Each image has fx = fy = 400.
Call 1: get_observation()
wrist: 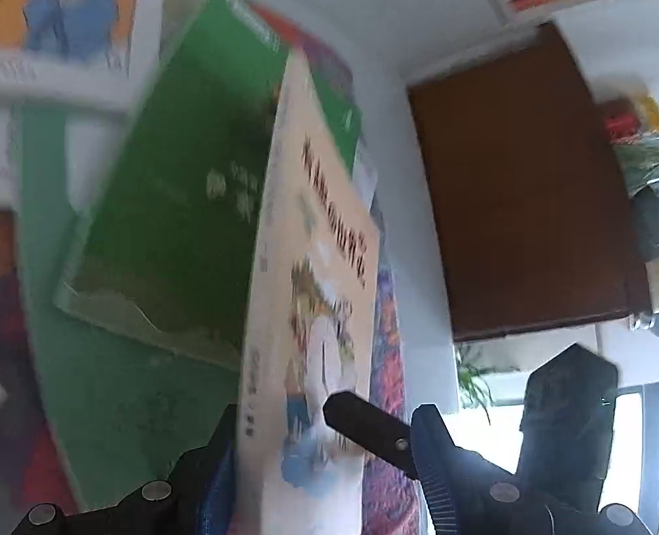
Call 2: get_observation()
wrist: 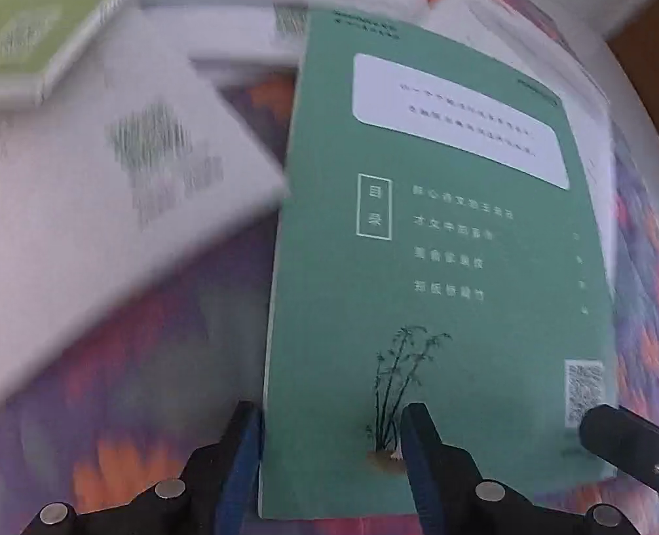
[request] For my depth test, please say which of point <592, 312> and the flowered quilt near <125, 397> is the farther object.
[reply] point <592, 312>
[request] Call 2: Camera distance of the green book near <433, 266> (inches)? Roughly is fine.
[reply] 6
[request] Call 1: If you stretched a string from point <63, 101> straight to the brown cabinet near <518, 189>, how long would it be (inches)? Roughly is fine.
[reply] 17
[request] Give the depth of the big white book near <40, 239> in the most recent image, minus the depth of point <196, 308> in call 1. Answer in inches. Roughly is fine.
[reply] -2
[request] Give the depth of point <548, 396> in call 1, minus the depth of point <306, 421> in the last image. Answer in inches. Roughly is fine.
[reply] 2
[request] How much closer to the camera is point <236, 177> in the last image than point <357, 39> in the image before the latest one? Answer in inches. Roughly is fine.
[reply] 11
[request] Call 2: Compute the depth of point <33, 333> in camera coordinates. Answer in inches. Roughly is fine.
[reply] 4
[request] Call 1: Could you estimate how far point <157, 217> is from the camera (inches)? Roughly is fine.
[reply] 6
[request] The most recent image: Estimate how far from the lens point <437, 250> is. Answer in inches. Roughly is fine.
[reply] 6
